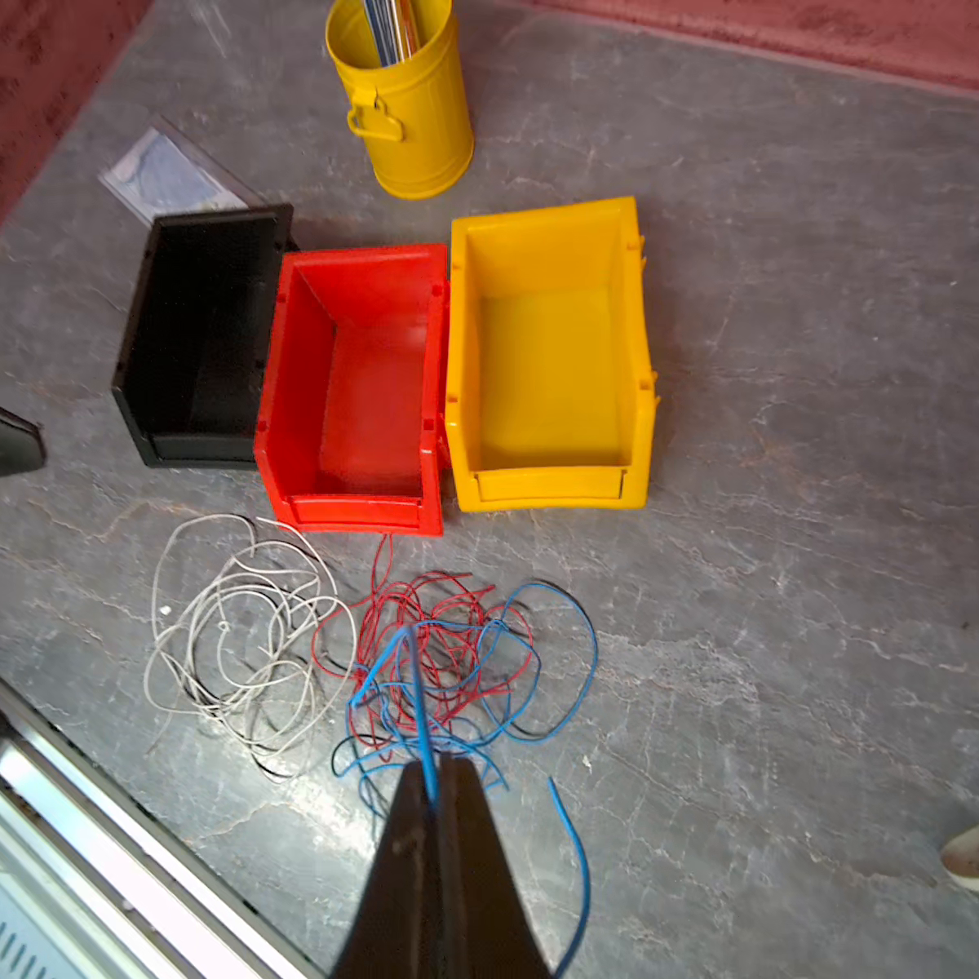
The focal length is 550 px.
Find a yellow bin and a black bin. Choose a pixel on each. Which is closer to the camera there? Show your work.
Yellow bin: at (406, 117), depth ≈ 41.0 cm
Black bin: at (200, 324), depth ≈ 47.9 cm
Comparison: 41.0 < 47.9
Closer: yellow bin
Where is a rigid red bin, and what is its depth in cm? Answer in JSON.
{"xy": [347, 446], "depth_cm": 43.1}
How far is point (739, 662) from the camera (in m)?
0.342
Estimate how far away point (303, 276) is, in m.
0.401
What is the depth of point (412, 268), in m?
0.385
